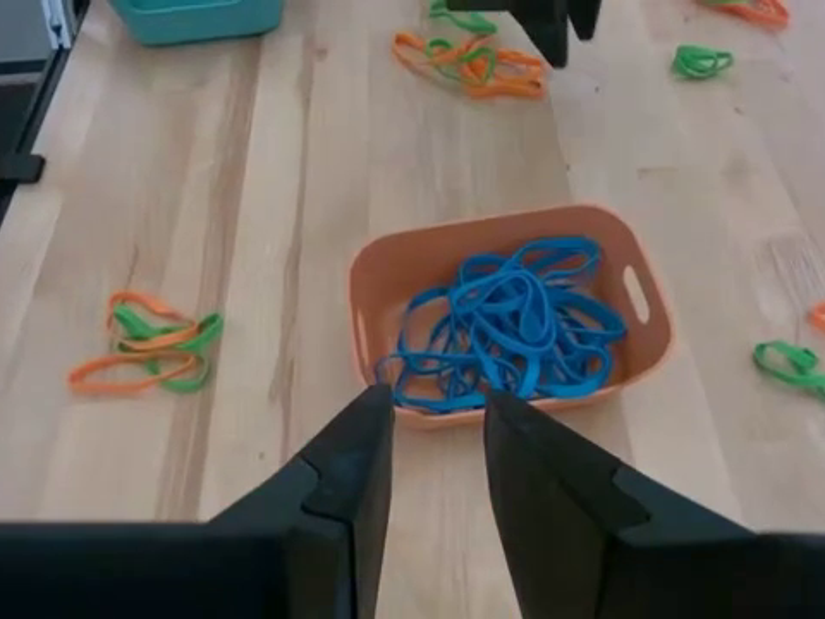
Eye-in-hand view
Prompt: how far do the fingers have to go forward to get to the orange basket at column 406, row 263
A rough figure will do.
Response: 0.22 metres

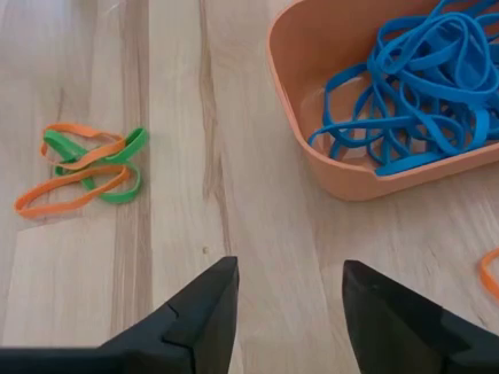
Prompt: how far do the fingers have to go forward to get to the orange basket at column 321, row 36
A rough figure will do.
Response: 0.13 metres

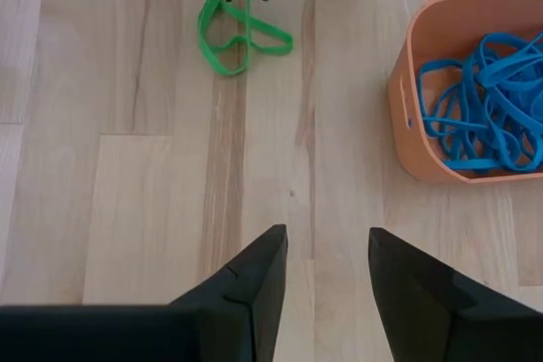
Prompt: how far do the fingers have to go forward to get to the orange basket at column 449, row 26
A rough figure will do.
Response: 0.12 metres

